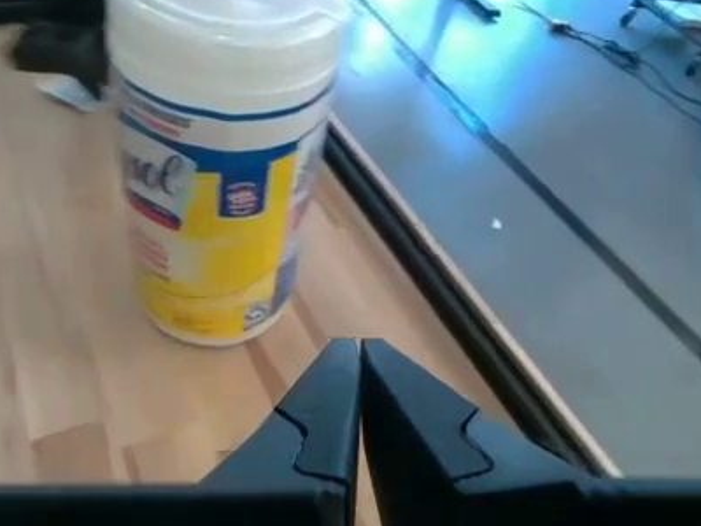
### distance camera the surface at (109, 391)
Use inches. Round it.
13 inches

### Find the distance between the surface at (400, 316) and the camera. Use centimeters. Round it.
41 centimeters

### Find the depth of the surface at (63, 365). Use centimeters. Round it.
33 centimeters

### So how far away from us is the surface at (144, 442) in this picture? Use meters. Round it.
0.31 meters

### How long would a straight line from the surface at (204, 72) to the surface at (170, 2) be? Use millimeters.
30 millimeters

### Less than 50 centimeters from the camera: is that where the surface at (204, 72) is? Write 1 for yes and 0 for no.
1

